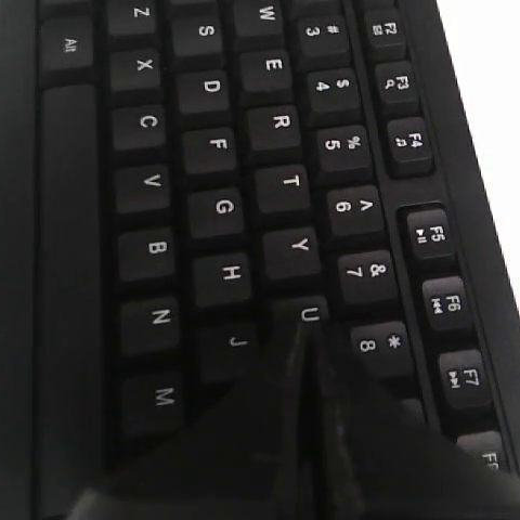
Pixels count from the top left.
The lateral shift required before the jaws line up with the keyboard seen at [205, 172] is 0.028m left.
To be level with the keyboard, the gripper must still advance 0.046m.
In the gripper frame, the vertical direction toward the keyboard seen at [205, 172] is up.
